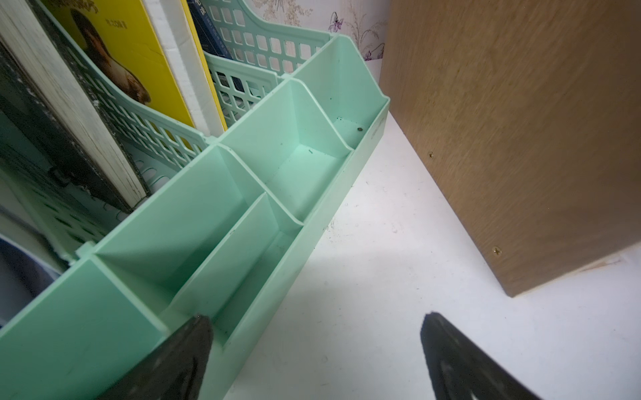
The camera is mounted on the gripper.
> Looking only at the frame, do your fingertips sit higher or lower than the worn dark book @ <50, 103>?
lower
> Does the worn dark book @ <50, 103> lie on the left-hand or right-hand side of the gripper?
left
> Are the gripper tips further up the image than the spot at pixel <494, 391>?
yes
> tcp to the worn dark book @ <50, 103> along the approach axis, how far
about 10.1 cm
